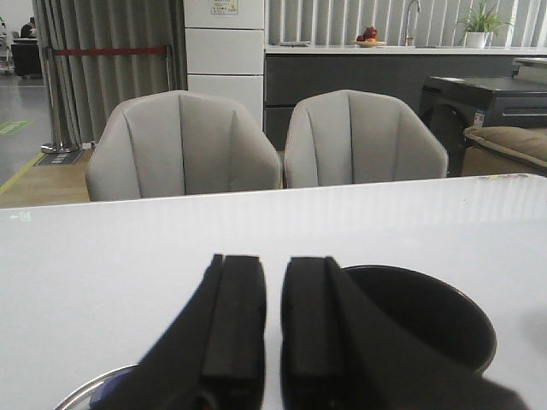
Could you check which is nearer to the camera, the spot at pixel (x=43, y=365) or the spot at pixel (x=255, y=228)?
the spot at pixel (x=43, y=365)

Work out how far the spot at pixel (x=465, y=322) is from the camera's viewpoint.
~40.0 cm

Okay, the spot at pixel (x=314, y=290) versus the spot at pixel (x=127, y=365): which one's closer to the camera?
the spot at pixel (x=314, y=290)

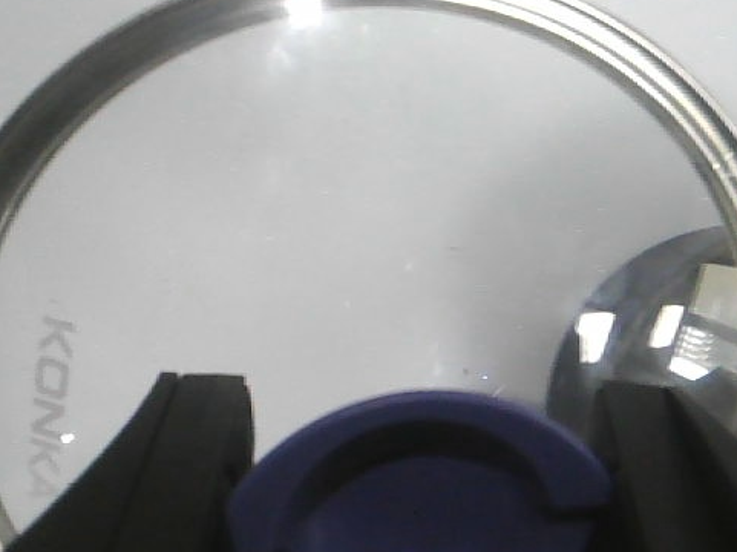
Could you check which is nearer to the camera, the spot at pixel (x=206, y=25) or the spot at pixel (x=570, y=290)?
the spot at pixel (x=206, y=25)

Work out how far the spot at pixel (x=507, y=146) is from the camera's viewpoint.
~30.8 cm

